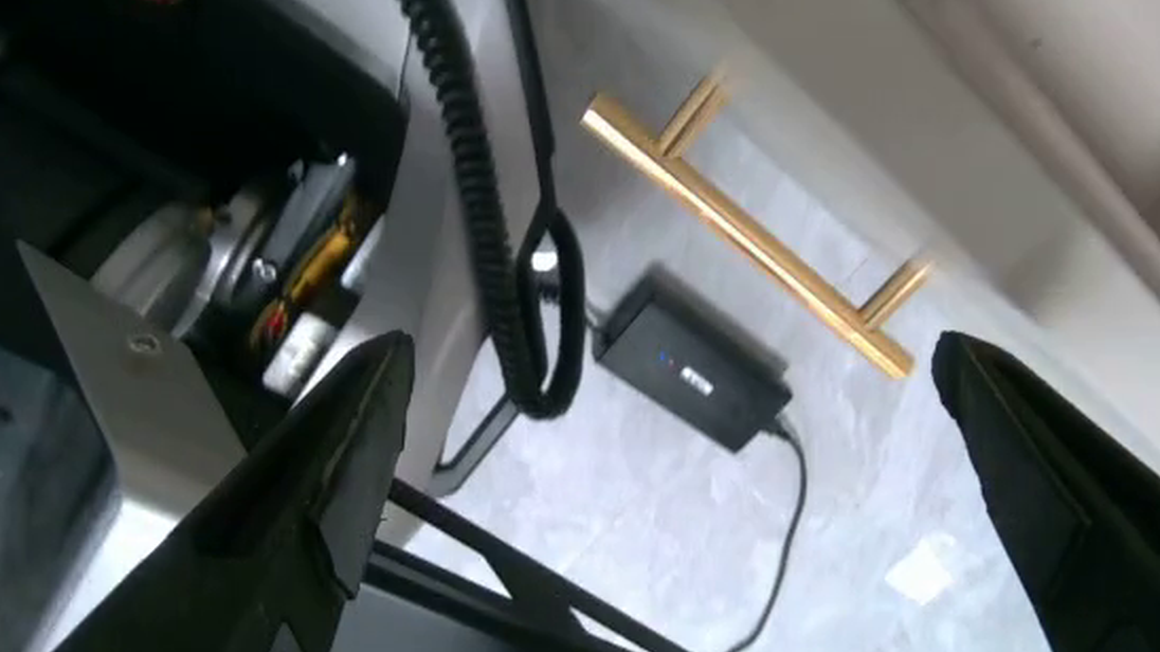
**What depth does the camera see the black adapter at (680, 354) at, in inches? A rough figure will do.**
30

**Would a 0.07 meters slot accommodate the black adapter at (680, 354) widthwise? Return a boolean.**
False

